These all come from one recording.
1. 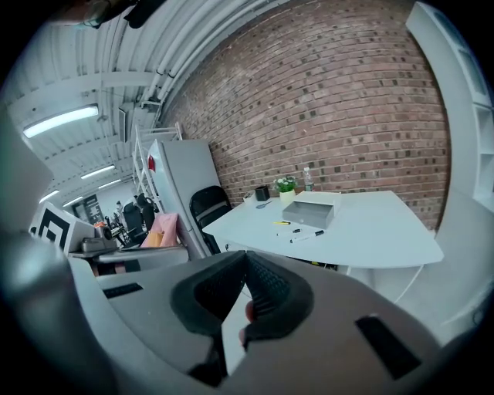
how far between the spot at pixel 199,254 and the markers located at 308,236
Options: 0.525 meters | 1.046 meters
1.046 meters

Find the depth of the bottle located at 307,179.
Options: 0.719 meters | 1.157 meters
0.719 meters

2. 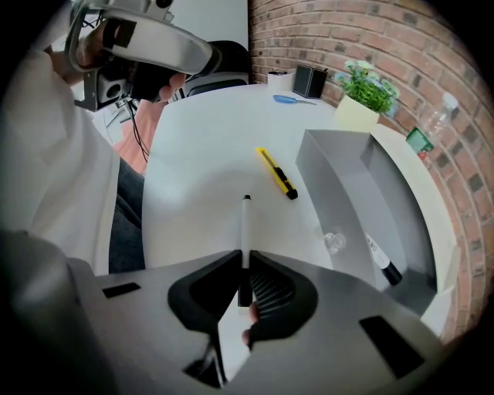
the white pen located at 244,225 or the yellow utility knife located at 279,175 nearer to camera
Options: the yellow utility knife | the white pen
the white pen

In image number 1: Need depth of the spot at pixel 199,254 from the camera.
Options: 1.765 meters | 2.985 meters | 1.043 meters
1.043 meters

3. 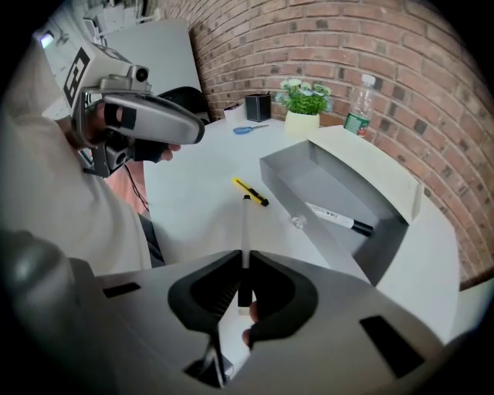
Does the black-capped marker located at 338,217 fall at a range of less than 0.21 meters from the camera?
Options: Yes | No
Yes

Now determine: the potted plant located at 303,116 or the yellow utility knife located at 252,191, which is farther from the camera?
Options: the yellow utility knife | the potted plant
the potted plant

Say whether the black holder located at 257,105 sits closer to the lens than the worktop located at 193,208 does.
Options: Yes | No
No

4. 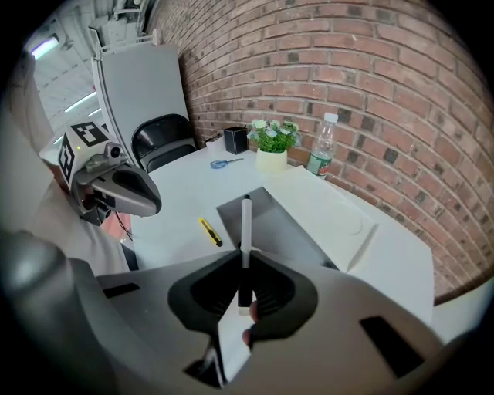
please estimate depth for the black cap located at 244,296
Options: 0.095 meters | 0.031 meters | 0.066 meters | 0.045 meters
0.095 meters

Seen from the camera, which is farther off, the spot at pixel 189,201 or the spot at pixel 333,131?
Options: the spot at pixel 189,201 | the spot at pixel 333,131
the spot at pixel 189,201

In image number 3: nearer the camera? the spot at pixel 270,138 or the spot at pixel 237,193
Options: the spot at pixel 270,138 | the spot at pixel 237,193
the spot at pixel 237,193

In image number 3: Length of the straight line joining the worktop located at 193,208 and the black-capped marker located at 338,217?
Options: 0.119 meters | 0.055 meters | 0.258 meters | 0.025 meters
0.258 meters

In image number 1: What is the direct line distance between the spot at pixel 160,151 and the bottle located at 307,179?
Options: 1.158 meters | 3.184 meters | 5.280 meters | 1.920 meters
1.158 meters

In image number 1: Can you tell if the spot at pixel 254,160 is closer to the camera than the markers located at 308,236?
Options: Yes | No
No

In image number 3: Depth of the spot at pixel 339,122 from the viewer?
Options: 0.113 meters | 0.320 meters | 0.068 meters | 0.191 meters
0.320 meters

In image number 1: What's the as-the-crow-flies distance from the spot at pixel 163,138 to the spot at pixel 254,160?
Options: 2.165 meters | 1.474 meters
1.474 meters

